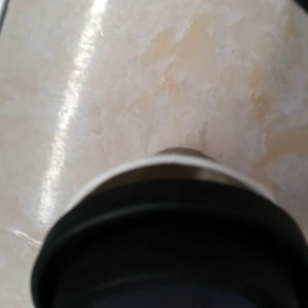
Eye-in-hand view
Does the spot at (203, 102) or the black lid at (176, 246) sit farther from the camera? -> spot at (203, 102)
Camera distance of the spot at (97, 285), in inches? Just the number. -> 2.6
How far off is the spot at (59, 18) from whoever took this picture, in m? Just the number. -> 0.200
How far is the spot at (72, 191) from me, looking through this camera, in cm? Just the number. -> 21.8
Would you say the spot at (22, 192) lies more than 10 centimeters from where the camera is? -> Yes.
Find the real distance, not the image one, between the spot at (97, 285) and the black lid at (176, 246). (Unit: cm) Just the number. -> 1.9
